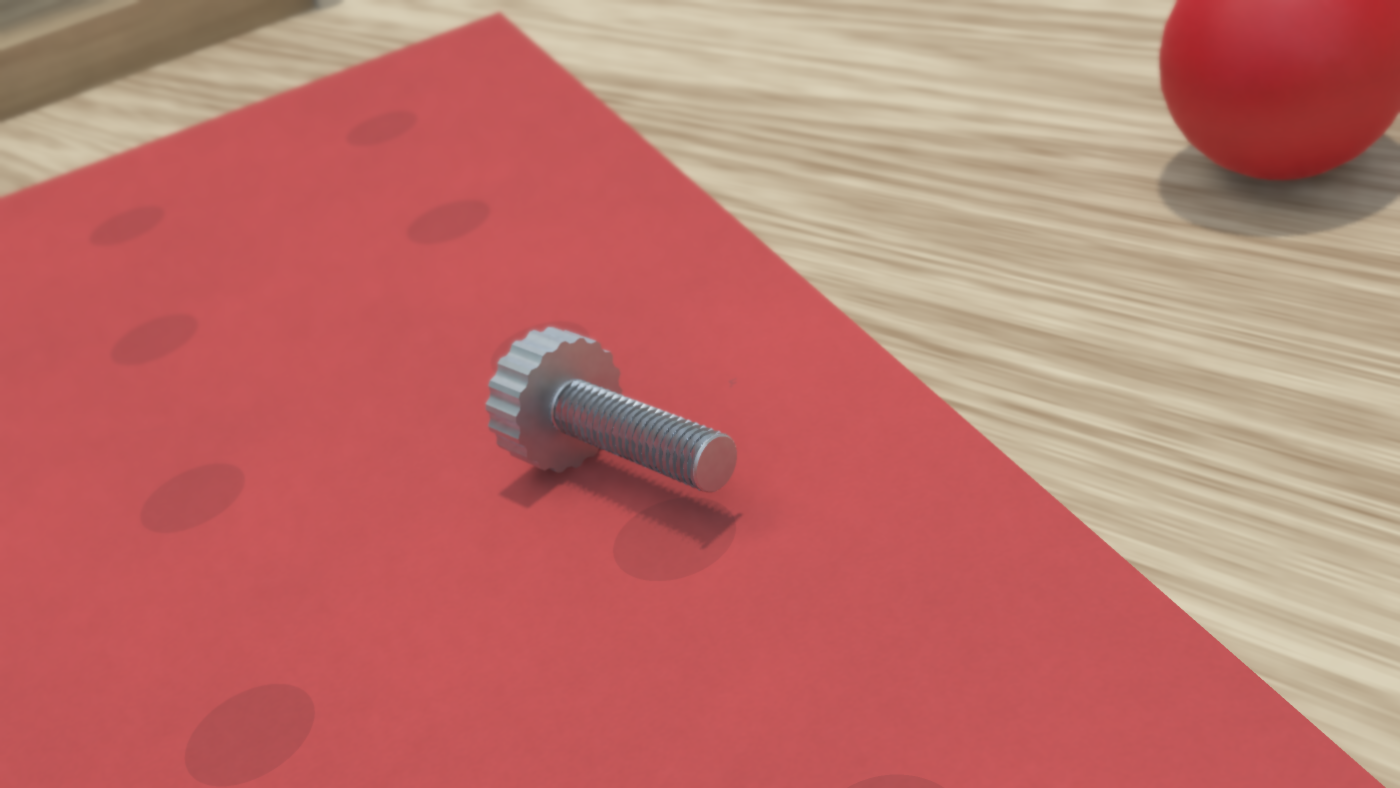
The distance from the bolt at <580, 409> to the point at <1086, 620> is 7.3 centimetres.
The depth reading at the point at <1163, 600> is 17.1 centimetres.
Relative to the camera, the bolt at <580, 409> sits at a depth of 20.7 centimetres.
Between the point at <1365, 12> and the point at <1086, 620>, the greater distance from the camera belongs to the point at <1365, 12>.
